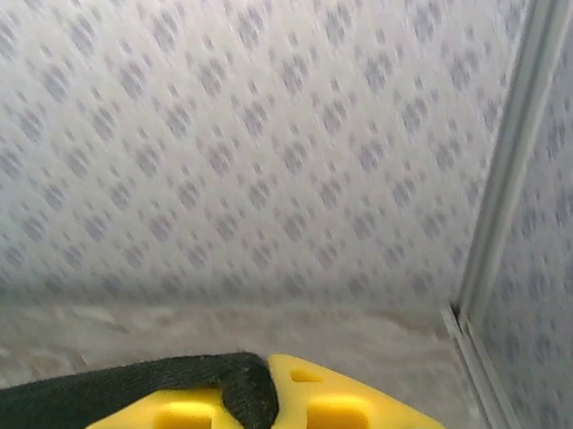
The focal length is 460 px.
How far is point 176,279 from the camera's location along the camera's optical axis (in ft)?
2.786

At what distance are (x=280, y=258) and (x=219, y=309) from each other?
15.0cm

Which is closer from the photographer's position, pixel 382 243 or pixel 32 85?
pixel 32 85

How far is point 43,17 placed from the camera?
1.950 feet

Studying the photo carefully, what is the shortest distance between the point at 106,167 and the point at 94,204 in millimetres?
78

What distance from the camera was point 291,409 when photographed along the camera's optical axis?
0.232 ft

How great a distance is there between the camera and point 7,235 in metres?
0.793

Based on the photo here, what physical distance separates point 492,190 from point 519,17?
0.823 ft

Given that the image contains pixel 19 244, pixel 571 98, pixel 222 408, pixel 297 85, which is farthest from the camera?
pixel 19 244

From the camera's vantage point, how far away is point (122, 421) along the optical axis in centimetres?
6.6

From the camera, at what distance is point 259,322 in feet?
2.697

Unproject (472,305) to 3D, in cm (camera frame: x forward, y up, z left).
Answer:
(85.0, -16.4, -33.2)

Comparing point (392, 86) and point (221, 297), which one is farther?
point (221, 297)

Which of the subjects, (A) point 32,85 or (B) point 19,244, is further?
(B) point 19,244

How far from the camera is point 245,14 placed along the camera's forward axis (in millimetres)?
599

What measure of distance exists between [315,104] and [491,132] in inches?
10.35

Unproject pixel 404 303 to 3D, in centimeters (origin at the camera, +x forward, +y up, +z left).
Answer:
(86.3, -16.3, -21.6)

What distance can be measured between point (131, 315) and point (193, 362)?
811 mm

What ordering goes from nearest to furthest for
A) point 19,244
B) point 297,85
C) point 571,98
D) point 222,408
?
1. point 222,408
2. point 571,98
3. point 297,85
4. point 19,244

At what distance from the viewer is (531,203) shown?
0.667 meters

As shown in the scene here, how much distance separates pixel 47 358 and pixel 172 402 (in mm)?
808

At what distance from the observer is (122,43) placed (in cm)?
61.6

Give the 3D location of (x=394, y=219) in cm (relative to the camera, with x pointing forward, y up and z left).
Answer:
(77.8, -0.9, -17.8)
